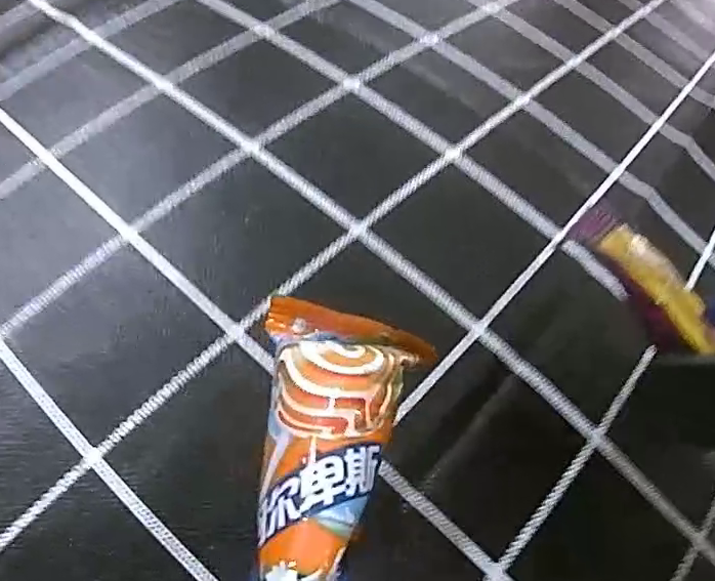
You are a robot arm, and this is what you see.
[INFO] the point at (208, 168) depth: 19 cm
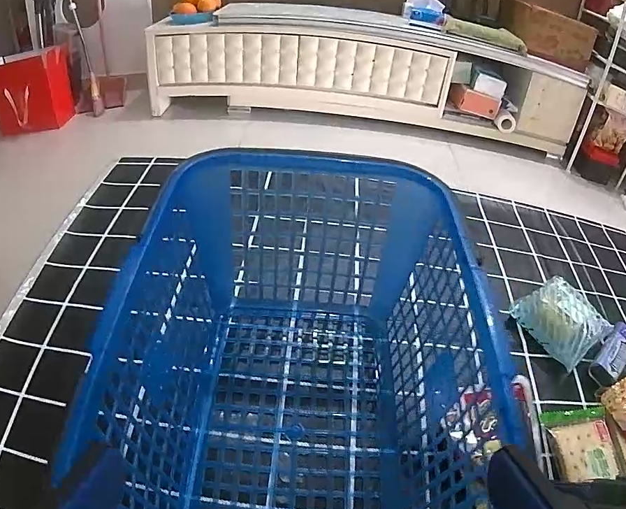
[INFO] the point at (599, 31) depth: 128 cm
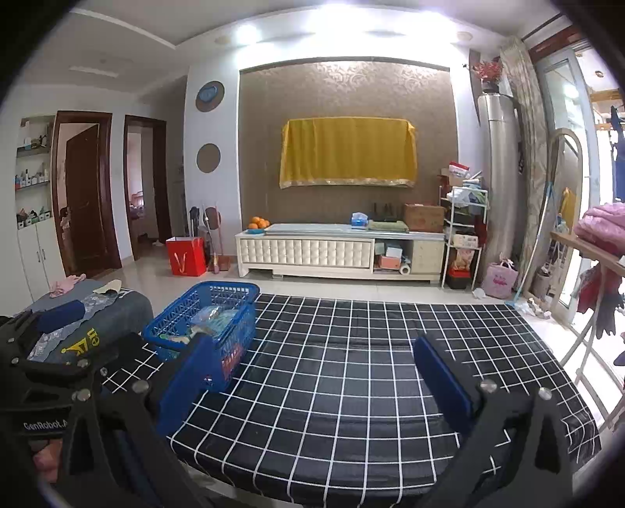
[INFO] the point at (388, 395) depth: 38 cm
